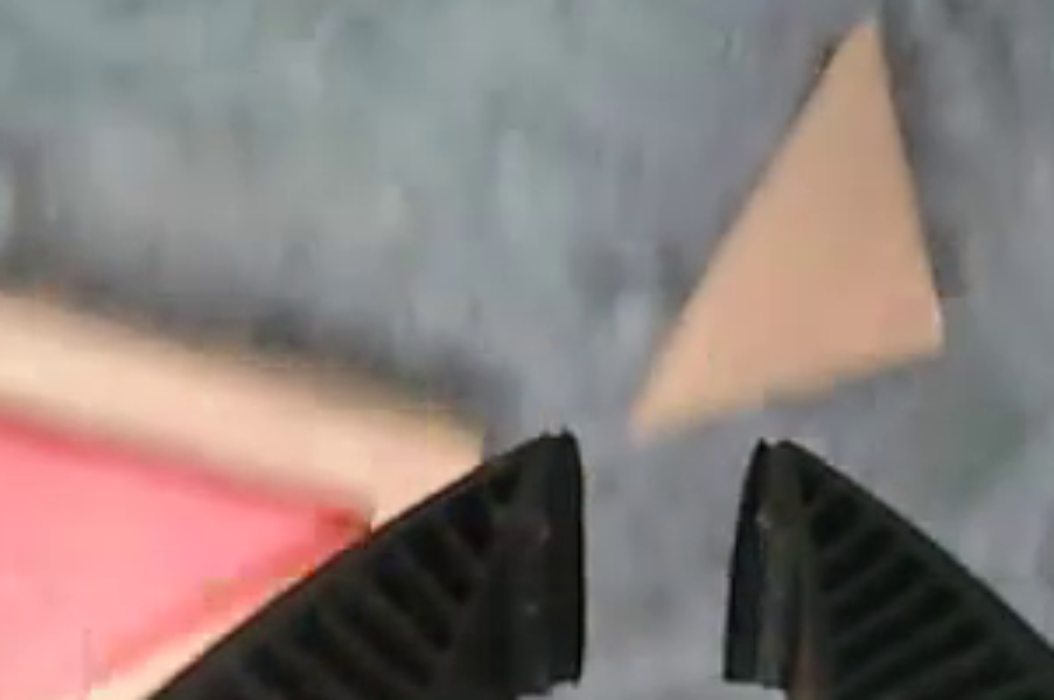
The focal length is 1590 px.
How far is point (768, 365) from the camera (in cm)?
17.1
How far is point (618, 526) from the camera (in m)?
0.180
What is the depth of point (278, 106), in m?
0.171
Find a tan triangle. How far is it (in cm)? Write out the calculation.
Pixel: (810, 260)
Opposite edges: (739, 216), (940, 336)
Apparent size = √((940 - 739)² + (336 - 216)²) = 234 px
True size ≈ 2.5 cm
Depth = focal length · true size / apparent size = 1590 · 2.5 / 234 = 17.0 cm
